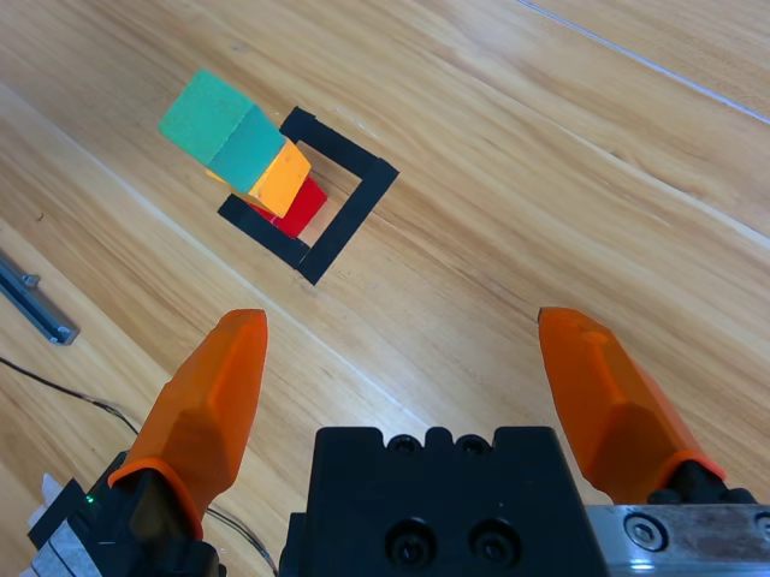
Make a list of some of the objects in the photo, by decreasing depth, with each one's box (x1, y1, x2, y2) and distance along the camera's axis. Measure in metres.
black tape square: [218, 107, 398, 285], 0.344 m
red cube: [251, 177, 327, 238], 0.330 m
green cube: [159, 70, 254, 166], 0.237 m
gray metal rail: [586, 505, 770, 577], 0.071 m

